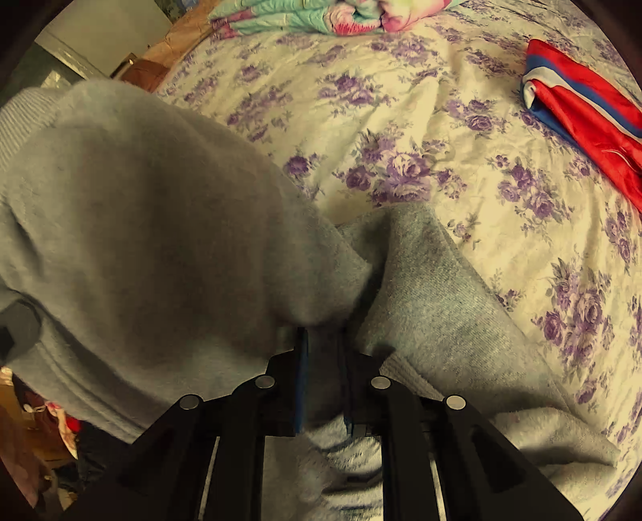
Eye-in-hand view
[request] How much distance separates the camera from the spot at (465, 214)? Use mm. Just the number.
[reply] 126
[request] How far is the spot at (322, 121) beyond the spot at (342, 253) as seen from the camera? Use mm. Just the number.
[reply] 47
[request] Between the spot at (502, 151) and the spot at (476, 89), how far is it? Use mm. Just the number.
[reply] 71
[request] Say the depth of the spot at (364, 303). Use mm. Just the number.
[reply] 114
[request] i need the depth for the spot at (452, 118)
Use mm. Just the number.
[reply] 137
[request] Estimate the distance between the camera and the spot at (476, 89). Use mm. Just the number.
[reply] 134
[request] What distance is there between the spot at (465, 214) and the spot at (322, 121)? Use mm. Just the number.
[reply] 119
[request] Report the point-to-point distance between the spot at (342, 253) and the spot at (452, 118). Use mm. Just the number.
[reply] 138
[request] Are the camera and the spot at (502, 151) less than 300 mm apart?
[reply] Yep.
